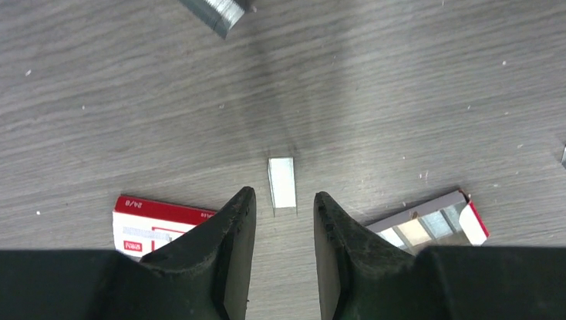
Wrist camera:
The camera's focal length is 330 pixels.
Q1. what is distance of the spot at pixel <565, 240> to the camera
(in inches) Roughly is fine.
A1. The depth is 8 inches.

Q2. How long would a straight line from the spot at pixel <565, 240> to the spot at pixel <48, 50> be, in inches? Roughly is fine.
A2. Best guess: 12 inches.

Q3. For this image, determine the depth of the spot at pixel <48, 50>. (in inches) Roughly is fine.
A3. It's 5 inches away.

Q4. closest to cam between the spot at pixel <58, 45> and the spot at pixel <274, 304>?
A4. The spot at pixel <58, 45>, I think.

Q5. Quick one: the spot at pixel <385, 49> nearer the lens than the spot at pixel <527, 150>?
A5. Yes.

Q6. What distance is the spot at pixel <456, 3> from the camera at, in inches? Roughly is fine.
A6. Around 4 inches.

